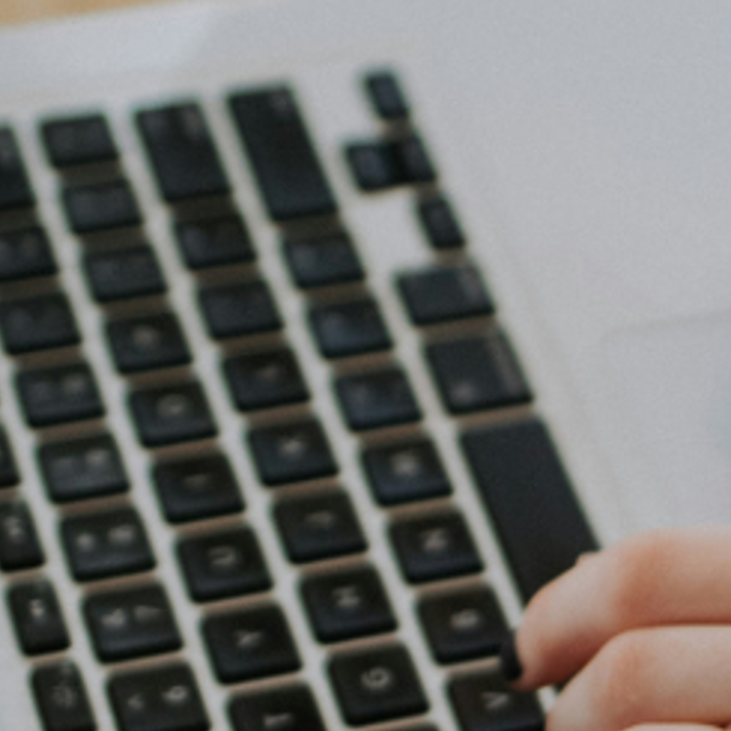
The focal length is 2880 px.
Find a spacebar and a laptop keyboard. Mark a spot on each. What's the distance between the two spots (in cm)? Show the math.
Spacebar: pixel (529, 499), depth ≈ 58.2 cm
Laptop keyboard: pixel (320, 717), depth ≈ 54.6 cm
Difference across the image ≈ 5.8 cm
Depth difference = 58.2 - 54.6 = 3.6 cm
Straight-line distance = sqrt(difference across the image^2 + depth difference^2) = sqrt(5.8^2 + 3.6^2) = 6.8 cm
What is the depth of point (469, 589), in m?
0.567
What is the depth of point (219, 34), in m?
0.661
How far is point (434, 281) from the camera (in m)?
0.615
